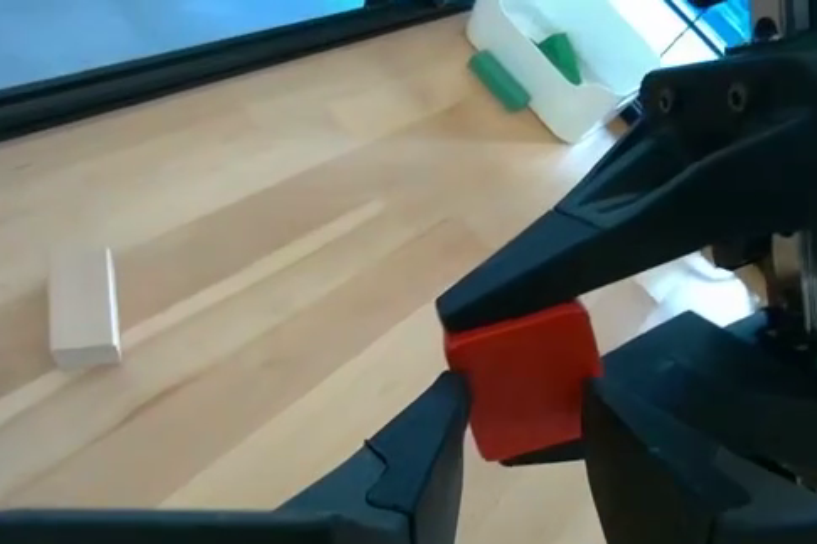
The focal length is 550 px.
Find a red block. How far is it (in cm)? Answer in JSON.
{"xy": [528, 359], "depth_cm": 11.2}
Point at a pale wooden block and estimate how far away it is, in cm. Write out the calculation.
Position in the image: (85, 336)
Edge pixels: (77, 248), (87, 366)
Apparent size = √((87 − 77)² + (366 − 248)²) = 118 px
Actual size ≈ 6.6 cm
Distance from the camera = focal length × actual size ÷ apparent size = 550 × 6.6 ÷ 118 = 30.8 cm
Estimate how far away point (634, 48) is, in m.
0.62
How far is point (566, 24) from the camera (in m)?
0.66
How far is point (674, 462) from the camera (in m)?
0.07
